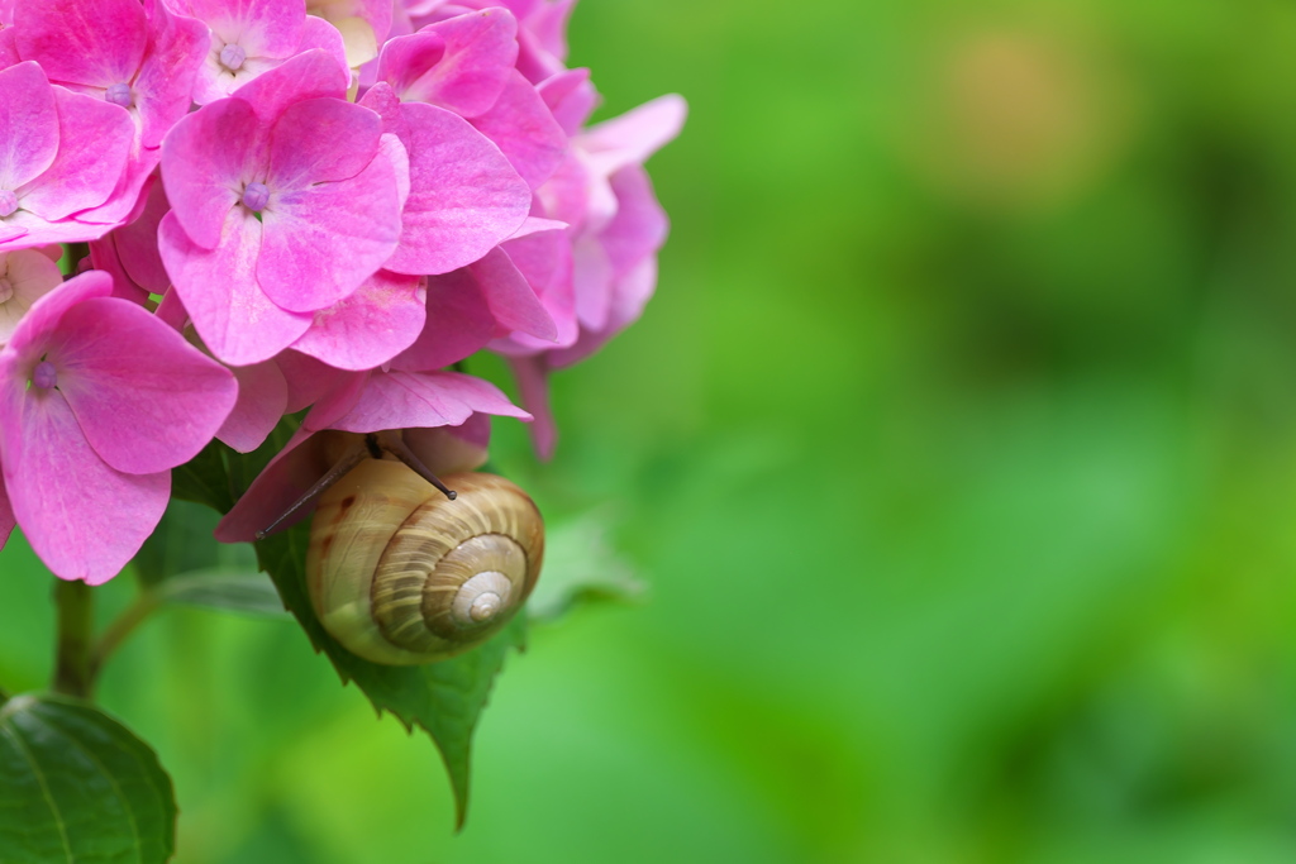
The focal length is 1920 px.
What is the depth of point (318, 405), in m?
0.19
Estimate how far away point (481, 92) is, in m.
0.20
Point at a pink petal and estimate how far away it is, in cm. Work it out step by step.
Pixel: (424, 400)
Edges: (330, 424), (523, 411)
Span in pixels = √((523 - 330)² + (424 - 411)²) = 193 px
True span ≈ 1.9 cm
Distance = focal length · true span / span in pixels = 1920 · 1.9 / 193 = 18.9 cm
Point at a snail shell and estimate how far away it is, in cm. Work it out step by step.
Pixel: (420, 562)
Edges: (306, 578), (542, 544)
Span in pixels = √((542 - 306)² + (578 - 544)²) = 238 px
True span ≈ 2.5 cm
Distance = focal length · true span / span in pixels = 1920 · 2.5 / 238 = 20.2 cm
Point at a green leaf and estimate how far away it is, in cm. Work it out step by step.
Pixel: (401, 686)
Edges: (257, 550), (475, 726)
Span in pixels = √((475 - 257)² + (726 - 550)²) = 280 px
True span ≈ 3.2 cm
Distance = focal length · true span / span in pixels = 1920 · 3.2 / 280 = 21.9 cm
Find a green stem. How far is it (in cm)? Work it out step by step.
Pixel: (74, 639)
Edges: (72, 582), (76, 697)
Span in pixels = √((76 - 72)² + (697 - 582)²) = 115 px
True span ≈ 1.4 cm
Distance = focal length · true span / span in pixels = 1920 · 1.4 / 115 = 23.4 cm
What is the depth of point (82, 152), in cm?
18.7
